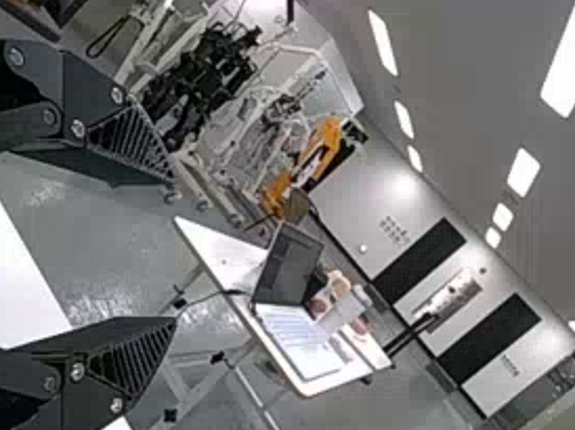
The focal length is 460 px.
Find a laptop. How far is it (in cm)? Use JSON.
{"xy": [292, 254], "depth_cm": 130.9}
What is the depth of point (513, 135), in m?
4.67
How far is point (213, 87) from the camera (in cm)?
326.2
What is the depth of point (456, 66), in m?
4.55
